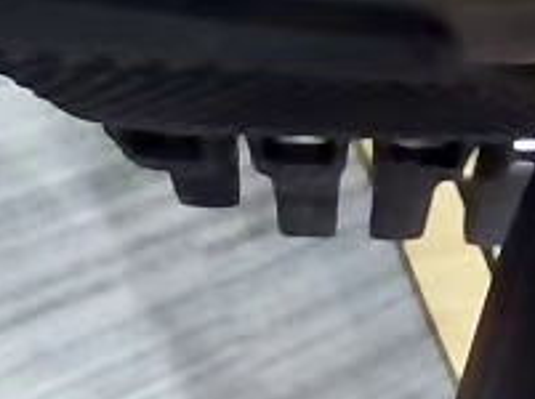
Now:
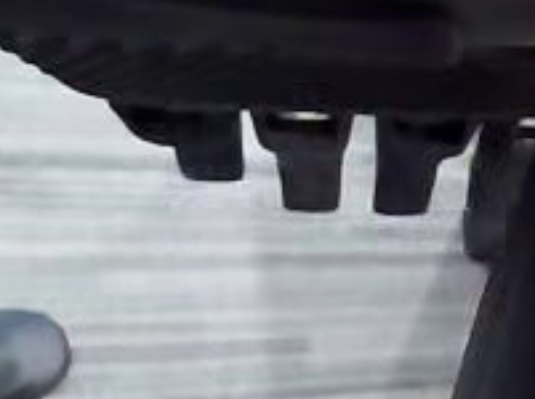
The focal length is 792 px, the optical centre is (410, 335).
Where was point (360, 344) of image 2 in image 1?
out of view
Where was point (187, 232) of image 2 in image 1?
out of view
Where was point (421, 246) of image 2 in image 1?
out of view
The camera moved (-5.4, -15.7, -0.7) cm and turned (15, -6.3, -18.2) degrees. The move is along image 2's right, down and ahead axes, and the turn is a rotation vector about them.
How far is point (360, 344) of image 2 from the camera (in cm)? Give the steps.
In image 1: out of view, so can't triangulate
Depth ≈ 67.0 cm
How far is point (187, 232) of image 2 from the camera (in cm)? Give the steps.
In image 1: out of view, so can't triangulate
Depth ≈ 63.2 cm
